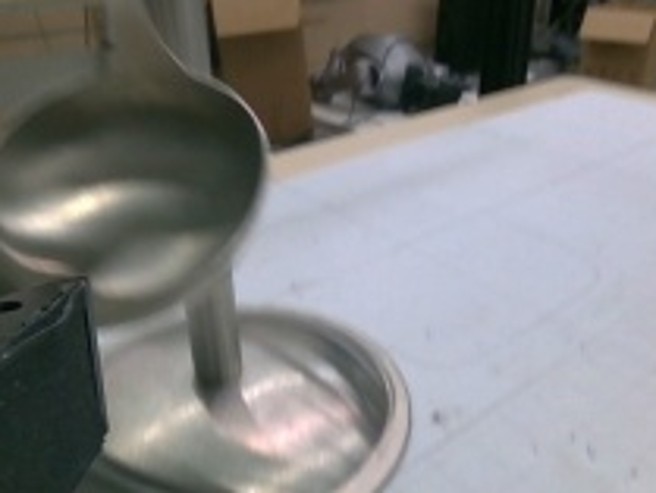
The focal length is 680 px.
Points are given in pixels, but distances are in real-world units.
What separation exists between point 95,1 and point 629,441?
5.002 ft

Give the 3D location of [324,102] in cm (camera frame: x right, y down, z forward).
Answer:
(-1.0, -60.7, 289.0)

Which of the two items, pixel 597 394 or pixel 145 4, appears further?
pixel 597 394

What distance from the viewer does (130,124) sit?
0.197 meters

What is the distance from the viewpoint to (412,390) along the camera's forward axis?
0.920 ft

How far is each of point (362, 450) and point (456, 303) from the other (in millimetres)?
120

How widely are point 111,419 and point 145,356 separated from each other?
0.037 meters

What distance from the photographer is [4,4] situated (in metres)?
1.402

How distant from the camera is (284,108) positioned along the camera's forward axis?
2.558m

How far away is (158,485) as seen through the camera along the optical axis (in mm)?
233

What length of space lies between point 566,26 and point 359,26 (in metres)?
1.689

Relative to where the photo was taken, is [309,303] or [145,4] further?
[309,303]

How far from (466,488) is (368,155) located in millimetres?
356

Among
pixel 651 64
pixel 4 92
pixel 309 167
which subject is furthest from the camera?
pixel 651 64

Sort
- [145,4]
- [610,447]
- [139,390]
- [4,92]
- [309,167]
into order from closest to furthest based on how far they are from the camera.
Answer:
[145,4] → [610,447] → [139,390] → [309,167] → [4,92]

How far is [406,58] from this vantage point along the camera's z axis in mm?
2728

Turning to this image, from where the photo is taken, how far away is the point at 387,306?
1.125ft

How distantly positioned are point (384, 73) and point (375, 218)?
233.5 centimetres

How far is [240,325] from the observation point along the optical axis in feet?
1.026

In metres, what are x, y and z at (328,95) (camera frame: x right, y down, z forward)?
(0.004, -0.635, 2.900)

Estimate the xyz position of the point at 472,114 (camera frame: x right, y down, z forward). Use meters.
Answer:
(0.149, -0.135, 0.699)

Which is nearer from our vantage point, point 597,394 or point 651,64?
point 597,394

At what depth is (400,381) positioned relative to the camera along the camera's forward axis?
282mm
